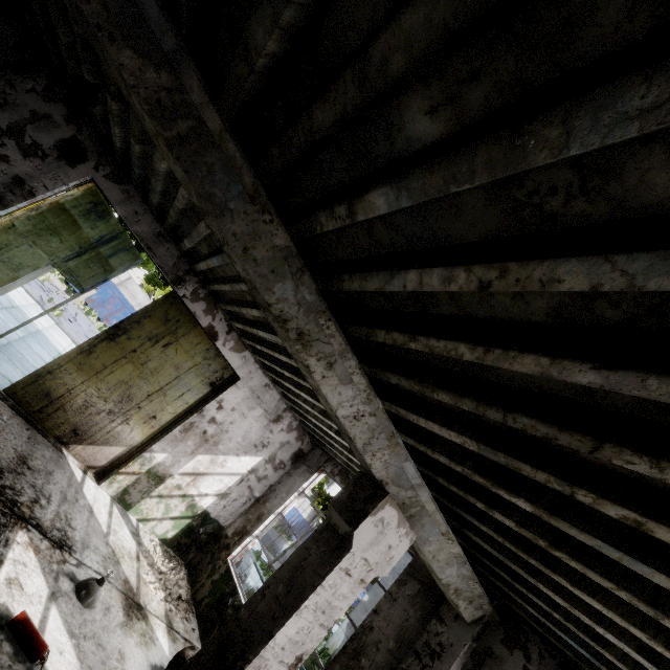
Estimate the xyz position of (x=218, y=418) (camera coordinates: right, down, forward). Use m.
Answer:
(-3.07, 2.19, 8.80)

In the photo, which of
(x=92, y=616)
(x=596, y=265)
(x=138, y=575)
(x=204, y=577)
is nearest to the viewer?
(x=596, y=265)

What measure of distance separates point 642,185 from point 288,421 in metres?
9.55

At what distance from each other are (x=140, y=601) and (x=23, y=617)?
9.40 feet

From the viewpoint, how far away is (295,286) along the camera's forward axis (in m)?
2.82

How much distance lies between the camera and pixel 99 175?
6.99 metres

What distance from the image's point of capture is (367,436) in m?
3.46

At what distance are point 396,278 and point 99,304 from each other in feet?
90.2

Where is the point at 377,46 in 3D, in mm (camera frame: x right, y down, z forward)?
(174, -1183, 1374)

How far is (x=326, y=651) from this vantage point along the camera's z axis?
1355cm

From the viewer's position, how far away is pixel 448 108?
1472mm

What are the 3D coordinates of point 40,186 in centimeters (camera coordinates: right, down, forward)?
(-576, -289, 654)

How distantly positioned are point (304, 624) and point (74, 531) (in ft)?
16.4

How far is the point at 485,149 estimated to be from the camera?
1.29 m

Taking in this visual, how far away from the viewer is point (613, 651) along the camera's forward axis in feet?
10.4

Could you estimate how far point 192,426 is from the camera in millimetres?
8500

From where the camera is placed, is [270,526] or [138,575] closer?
[138,575]

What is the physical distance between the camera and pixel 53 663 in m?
3.89

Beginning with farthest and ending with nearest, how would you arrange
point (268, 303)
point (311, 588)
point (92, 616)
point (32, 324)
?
point (32, 324)
point (92, 616)
point (311, 588)
point (268, 303)

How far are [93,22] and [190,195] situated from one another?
3.47 ft

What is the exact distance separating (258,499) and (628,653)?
841cm

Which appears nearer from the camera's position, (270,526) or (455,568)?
(455,568)
